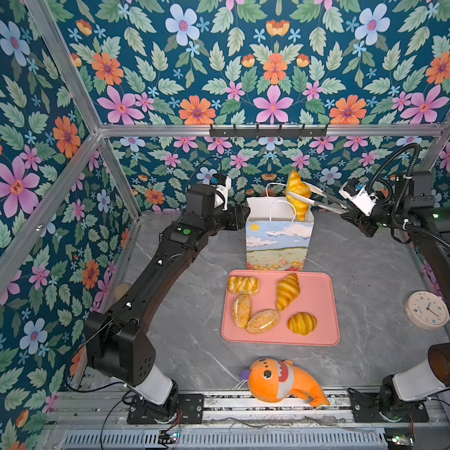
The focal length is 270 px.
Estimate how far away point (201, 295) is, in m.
0.98
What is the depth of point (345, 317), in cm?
92.8
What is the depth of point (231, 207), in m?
0.70
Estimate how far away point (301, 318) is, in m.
0.87
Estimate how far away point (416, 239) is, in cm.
53.1
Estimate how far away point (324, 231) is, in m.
1.16
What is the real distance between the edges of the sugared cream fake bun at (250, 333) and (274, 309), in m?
0.11
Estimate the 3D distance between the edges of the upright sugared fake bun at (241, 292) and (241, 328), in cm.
11.7
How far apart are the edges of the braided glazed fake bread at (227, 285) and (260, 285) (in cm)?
11.7
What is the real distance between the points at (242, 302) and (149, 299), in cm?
46.2
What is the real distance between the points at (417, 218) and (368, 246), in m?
0.62
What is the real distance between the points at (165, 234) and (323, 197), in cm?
45.6
